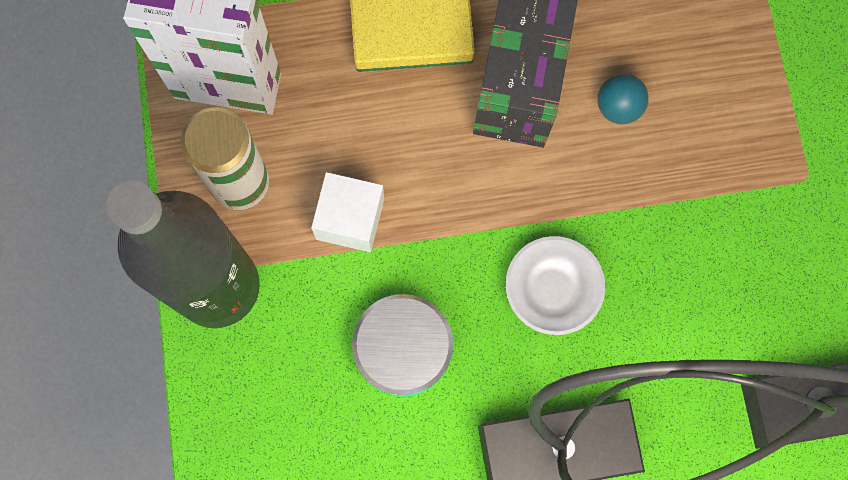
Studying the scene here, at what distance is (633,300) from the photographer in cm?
97.0

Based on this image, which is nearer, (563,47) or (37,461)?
(563,47)

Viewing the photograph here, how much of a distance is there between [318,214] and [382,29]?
185 millimetres

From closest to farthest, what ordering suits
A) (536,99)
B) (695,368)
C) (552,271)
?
(695,368) < (536,99) < (552,271)

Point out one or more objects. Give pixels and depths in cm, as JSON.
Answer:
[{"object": "can", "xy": [402, 345], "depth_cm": 92.4}, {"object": "ball", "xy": [623, 98], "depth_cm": 96.1}]

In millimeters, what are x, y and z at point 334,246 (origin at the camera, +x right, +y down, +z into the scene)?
(-79, 6, 976)

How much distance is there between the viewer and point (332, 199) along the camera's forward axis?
0.934 metres

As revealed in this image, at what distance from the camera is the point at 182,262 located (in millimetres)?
753

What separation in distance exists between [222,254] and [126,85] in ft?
4.289

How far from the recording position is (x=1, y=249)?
76.11 inches

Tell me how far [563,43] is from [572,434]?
1.049ft

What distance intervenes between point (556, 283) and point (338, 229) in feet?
0.648

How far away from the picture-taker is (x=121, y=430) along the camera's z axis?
187.2 cm

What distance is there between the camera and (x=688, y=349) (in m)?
0.962

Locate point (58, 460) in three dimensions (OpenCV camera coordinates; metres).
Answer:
(-0.615, 0.371, 1.861)

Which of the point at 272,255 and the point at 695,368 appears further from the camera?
the point at 272,255

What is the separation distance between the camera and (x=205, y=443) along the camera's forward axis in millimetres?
940

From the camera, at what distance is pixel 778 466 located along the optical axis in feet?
3.091
